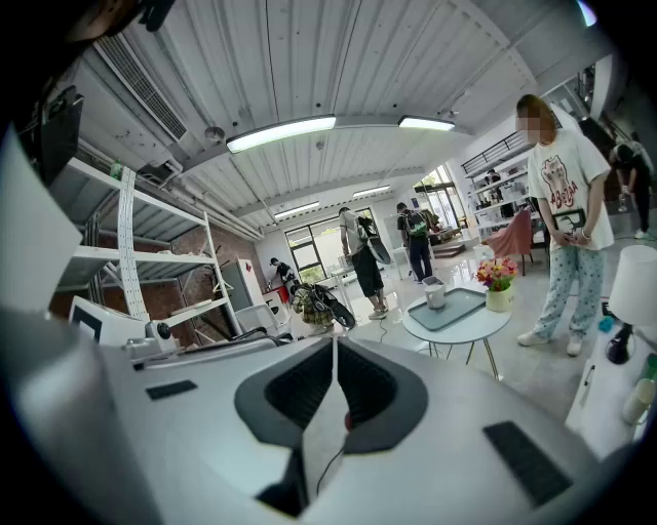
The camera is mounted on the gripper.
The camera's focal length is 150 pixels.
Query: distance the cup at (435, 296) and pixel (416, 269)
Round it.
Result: 2.6 meters
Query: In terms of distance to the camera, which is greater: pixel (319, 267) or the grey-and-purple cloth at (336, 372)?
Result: No grey-and-purple cloth in view
